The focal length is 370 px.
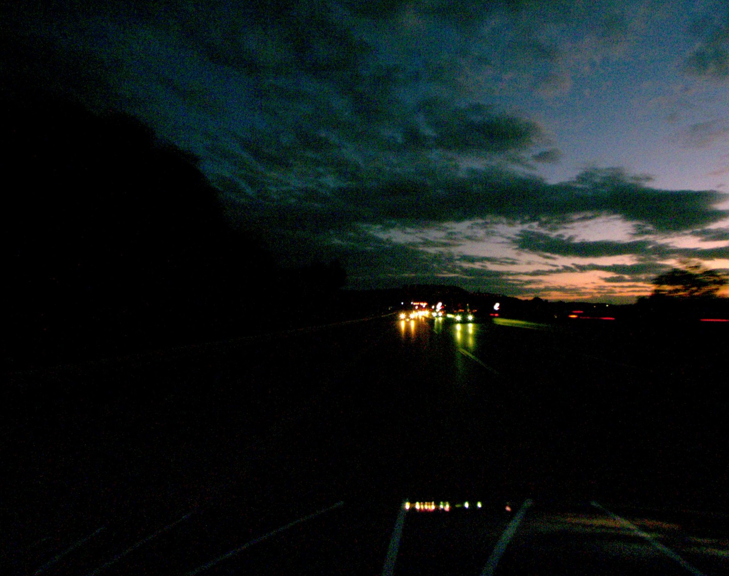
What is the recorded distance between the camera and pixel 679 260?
3953cm

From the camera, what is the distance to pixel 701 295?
37394 mm

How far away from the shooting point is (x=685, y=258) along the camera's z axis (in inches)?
1563

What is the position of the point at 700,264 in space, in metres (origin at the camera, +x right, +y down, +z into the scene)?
(39.54, -2.69, 37.35)

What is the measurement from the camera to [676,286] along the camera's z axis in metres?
42.1

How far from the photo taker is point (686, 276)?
38375 millimetres

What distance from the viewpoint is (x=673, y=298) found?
40882 mm

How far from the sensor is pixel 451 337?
21309 mm

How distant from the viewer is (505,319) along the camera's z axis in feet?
119

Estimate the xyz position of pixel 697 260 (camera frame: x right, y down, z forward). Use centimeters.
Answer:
(3962, -318, 3788)

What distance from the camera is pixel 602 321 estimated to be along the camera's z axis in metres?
19.8

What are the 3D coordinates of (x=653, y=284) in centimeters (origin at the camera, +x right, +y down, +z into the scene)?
(4000, -32, 4438)
